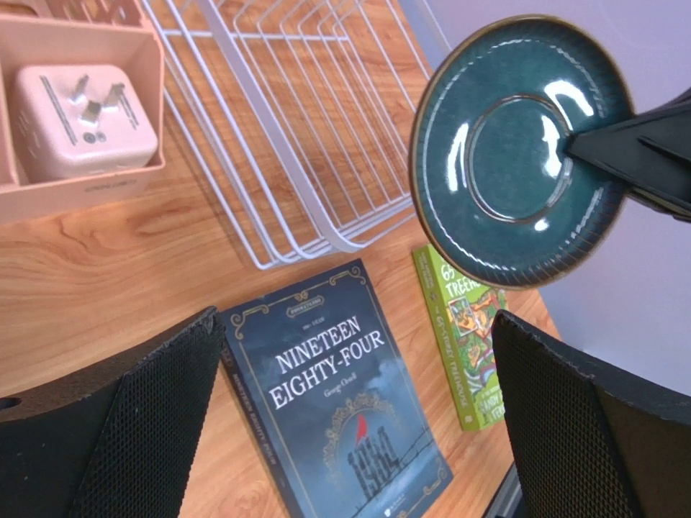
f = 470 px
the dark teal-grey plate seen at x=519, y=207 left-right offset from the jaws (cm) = right 8.8
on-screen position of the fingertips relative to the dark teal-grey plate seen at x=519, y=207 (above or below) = below
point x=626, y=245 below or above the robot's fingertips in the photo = above
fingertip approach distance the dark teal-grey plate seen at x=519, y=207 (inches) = 4.2
